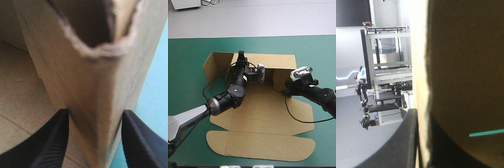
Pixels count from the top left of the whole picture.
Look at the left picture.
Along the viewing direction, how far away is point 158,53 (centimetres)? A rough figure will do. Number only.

25

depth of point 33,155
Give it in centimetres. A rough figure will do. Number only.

7

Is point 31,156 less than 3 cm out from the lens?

no

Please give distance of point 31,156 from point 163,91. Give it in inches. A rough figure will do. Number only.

8

